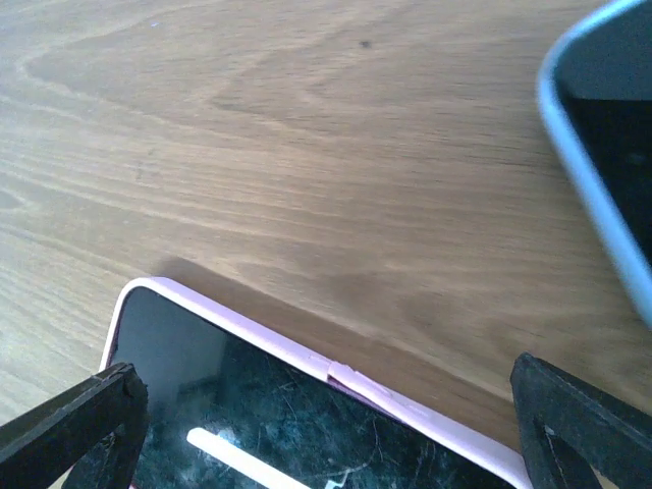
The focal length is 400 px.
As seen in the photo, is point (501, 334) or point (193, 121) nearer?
point (501, 334)

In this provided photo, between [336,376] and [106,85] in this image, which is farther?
[106,85]

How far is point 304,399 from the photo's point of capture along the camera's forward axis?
4.51 inches

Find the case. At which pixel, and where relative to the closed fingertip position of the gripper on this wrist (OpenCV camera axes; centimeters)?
[265,336], offset (-2.0, -0.5, 2.9)

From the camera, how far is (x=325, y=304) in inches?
4.80

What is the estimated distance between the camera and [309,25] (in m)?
0.127

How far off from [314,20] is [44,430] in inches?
4.96

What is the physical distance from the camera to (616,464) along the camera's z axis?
61mm

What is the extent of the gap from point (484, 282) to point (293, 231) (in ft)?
0.193

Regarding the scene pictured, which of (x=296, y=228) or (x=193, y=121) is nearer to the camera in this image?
(x=296, y=228)

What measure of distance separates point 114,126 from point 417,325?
150mm

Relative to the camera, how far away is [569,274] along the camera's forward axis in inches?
3.66

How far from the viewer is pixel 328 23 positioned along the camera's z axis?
12.4 centimetres

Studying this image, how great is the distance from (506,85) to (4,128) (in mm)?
248

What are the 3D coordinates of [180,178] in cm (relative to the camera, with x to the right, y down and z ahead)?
(-5.6, -2.6, 15.1)

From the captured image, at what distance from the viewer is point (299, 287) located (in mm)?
127

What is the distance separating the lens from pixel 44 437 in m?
0.062

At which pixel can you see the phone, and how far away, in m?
(255, 433), 0.122 m

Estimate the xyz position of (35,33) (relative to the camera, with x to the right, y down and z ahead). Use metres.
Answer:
(-0.148, -0.108, 0.200)
